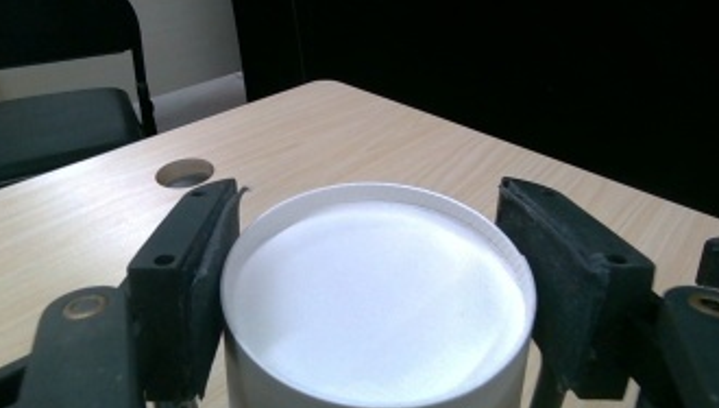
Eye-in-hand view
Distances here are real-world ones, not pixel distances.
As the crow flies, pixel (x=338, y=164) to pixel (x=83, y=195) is 214 millimeters.
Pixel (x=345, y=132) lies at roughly 473 millimeters from the camera.
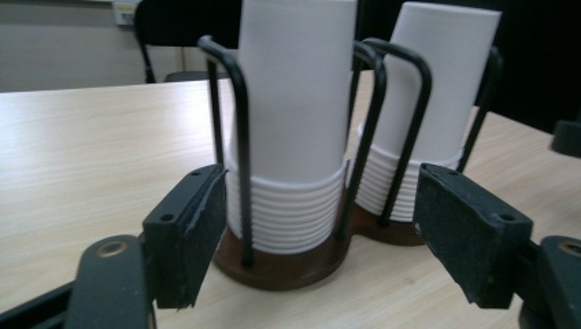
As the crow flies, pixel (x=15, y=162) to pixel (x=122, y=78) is 1345 millimeters.
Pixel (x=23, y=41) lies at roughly 1192 millimeters from the camera.
